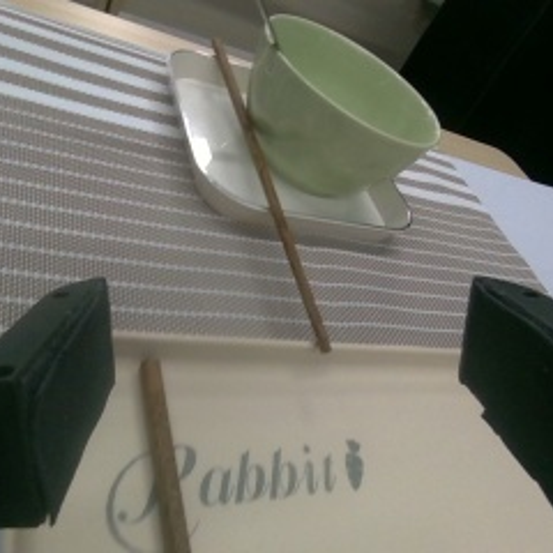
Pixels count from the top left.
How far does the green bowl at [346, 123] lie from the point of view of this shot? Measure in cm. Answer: 25.0 centimetres
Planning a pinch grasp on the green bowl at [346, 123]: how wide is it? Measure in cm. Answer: 10.1 centimetres
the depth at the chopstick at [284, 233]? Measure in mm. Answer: 242 millimetres
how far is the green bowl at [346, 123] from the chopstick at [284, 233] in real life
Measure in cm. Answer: 6.5 centimetres
